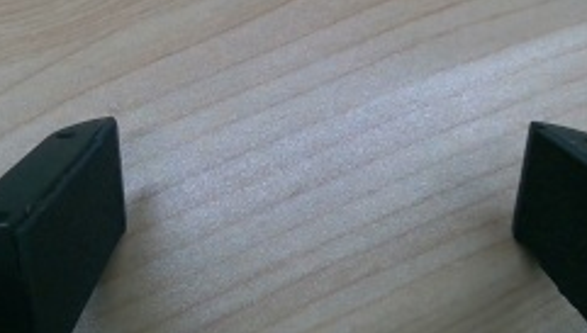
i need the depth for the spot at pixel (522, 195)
3.9 inches.
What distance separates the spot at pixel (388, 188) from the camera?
4.3 inches.
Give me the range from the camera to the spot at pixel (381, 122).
4.6 inches.
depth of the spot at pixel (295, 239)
4.1 inches.
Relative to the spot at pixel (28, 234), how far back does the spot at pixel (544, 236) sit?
1.3 inches.
